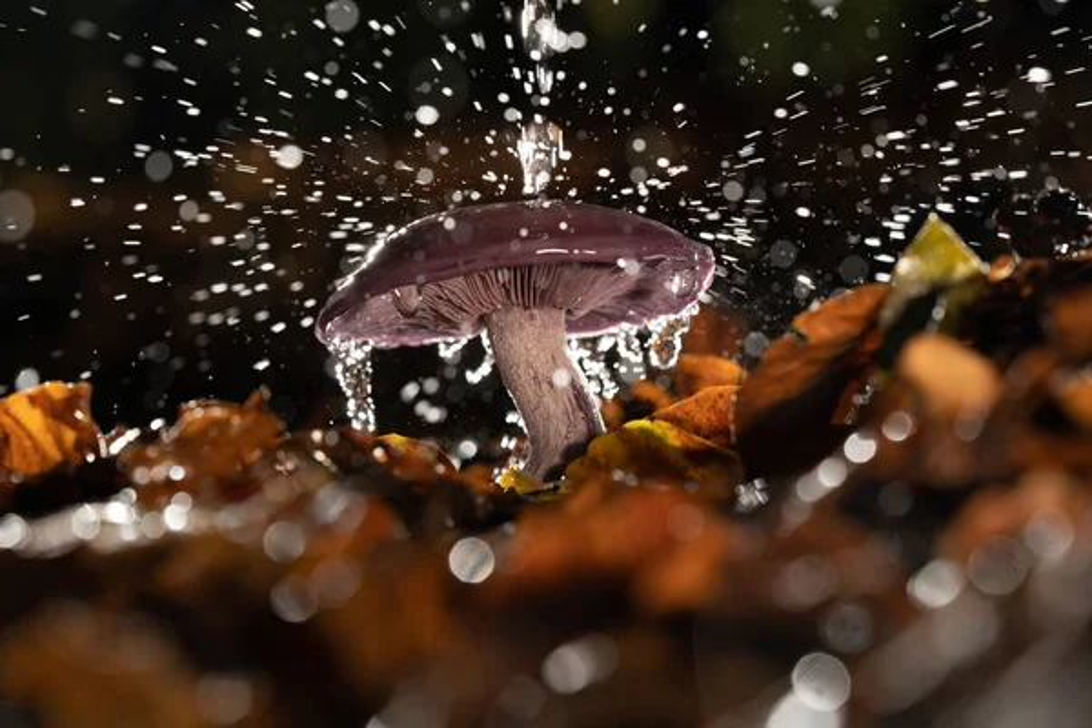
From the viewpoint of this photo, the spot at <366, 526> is 24 cm away.
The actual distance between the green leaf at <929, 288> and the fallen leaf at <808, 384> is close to 3 cm.
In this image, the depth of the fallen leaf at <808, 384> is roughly 28 cm.
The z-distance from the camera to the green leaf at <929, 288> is 27 cm.
